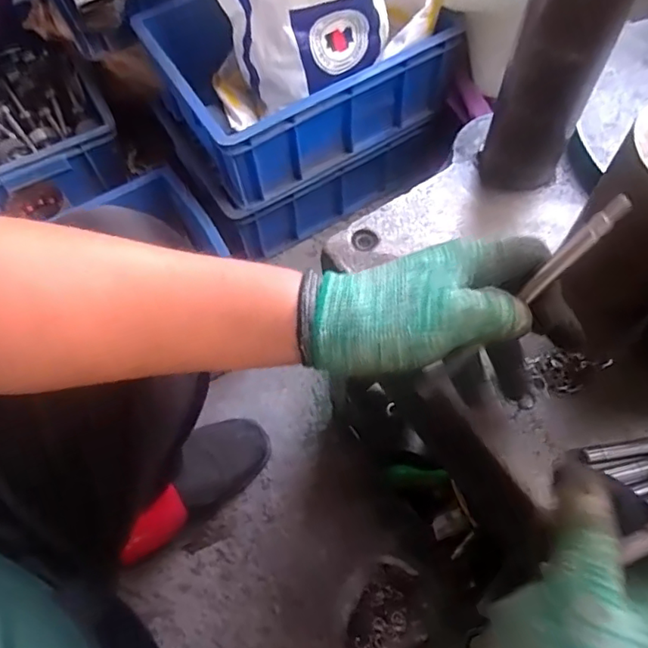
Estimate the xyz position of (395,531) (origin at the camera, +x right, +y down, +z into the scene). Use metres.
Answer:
(0.101, 0.290, 0.778)

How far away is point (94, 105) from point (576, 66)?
0.89 metres

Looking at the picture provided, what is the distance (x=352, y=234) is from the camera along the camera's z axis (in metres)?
0.47

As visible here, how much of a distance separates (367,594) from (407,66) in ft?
2.35

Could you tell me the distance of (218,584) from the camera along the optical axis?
763 mm

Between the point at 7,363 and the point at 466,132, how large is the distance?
0.40m

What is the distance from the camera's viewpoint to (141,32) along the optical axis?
843 millimetres

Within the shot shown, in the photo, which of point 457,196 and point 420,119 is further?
point 420,119

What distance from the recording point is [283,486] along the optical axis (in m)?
0.82

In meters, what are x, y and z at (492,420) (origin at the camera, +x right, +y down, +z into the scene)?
(0.121, 0.069, 0.395)

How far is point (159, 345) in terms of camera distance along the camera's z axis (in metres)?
0.33

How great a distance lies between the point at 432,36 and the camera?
2.560 feet

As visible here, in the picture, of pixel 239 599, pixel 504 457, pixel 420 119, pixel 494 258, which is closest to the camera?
pixel 494 258

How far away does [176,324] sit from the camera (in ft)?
1.06

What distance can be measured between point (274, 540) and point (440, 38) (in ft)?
2.40

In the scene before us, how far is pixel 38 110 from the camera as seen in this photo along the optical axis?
3.312ft

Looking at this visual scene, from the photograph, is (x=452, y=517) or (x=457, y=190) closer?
(x=457, y=190)

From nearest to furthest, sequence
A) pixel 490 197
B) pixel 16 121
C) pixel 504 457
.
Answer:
pixel 504 457 → pixel 490 197 → pixel 16 121

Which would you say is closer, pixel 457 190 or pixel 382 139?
pixel 457 190

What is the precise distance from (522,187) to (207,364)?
305 millimetres

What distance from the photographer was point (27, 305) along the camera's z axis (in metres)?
0.32

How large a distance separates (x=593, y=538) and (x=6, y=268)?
0.32 m

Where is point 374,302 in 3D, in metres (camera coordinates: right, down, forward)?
(0.028, -0.011, 0.300)
